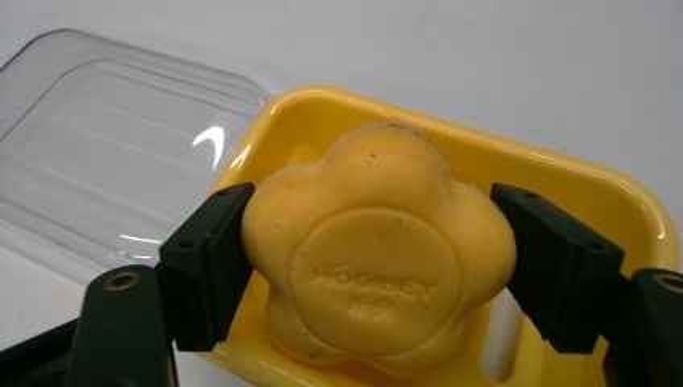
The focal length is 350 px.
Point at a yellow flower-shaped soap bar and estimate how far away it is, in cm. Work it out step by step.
Pixel: (377, 241)
Edges: (281, 171), (457, 344)
Size in pixels = sqrt((457 - 281)^2 + (344 - 171)^2) = 247 px
Real size: about 4.9 cm
Distance = focal length * real size / size in pixels = 350 * 4.9 / 247 = 6.9 cm
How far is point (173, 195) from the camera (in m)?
0.149
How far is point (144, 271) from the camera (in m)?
0.065
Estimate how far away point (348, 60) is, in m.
0.178
